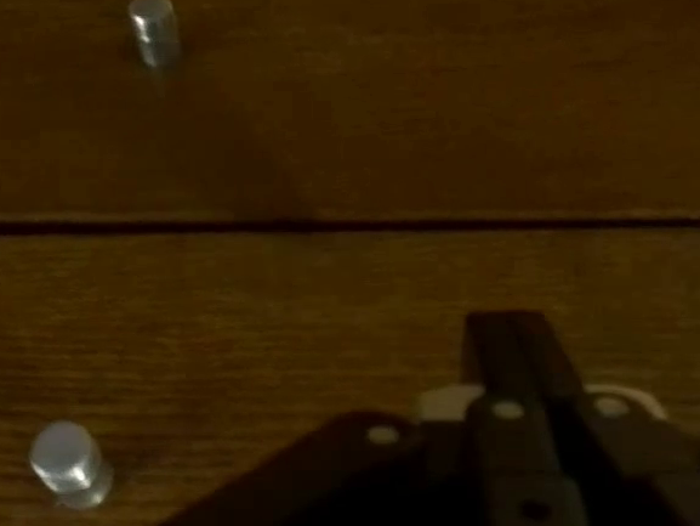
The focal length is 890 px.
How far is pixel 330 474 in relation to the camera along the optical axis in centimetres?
10.9

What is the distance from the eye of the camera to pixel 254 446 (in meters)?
0.190

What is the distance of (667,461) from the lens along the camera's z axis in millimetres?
113

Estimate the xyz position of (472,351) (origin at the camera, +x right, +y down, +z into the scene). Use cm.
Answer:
(2.1, 1.6, 15.6)

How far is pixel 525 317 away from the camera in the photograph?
0.530 ft

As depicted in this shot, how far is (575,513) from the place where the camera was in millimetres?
96

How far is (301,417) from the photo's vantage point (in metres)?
0.194

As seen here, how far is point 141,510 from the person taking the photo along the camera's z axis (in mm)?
182

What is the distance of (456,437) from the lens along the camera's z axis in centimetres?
12.8

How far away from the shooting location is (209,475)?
0.187 m

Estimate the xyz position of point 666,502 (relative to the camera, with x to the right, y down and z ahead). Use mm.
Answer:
(35, 26, 98)
